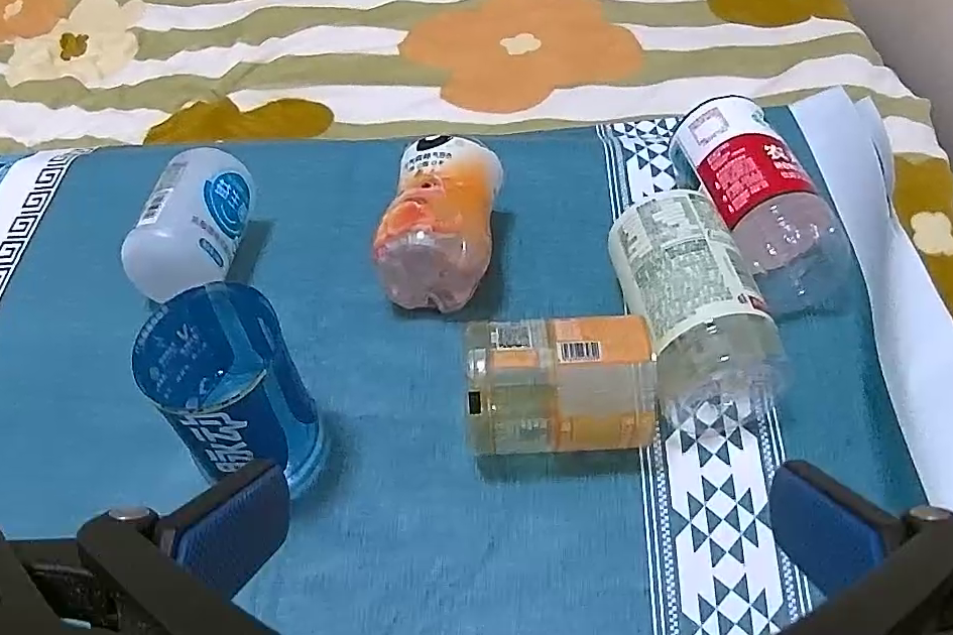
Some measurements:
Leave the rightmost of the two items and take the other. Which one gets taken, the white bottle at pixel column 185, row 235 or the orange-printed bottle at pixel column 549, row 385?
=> the white bottle
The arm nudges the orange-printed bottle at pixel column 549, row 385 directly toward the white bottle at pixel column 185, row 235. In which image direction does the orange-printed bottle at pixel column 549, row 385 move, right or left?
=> left
